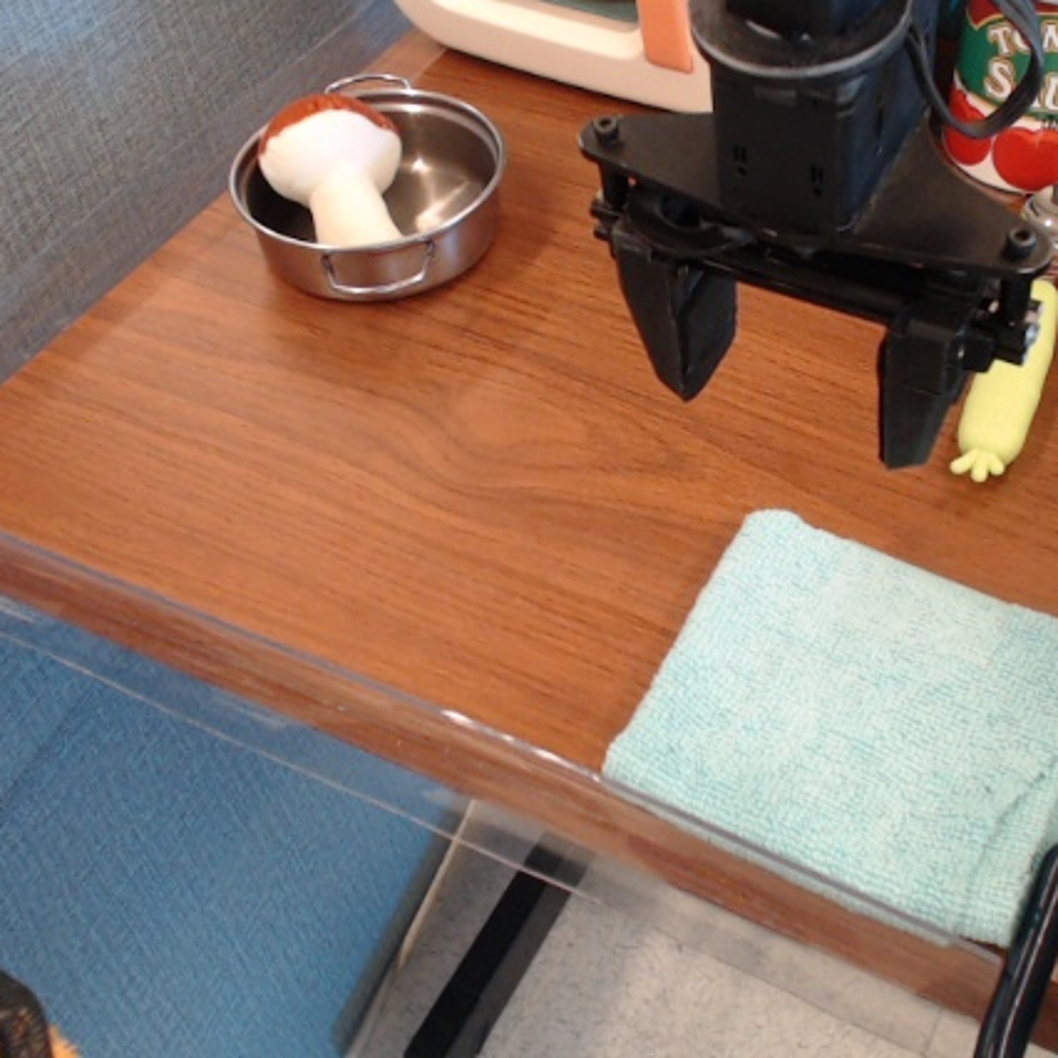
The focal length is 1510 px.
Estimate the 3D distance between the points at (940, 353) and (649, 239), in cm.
6.7
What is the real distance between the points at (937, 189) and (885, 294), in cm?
2.4
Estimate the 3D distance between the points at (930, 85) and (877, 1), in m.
0.050
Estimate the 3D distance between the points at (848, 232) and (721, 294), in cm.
6.4
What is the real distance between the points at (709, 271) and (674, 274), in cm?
2.2
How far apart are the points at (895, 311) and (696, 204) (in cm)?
5.1
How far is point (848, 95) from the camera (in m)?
0.271
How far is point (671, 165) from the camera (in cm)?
31.3
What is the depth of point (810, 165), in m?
0.286
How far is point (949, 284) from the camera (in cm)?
30.0
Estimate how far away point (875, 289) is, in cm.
31.2
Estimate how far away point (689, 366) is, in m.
0.352
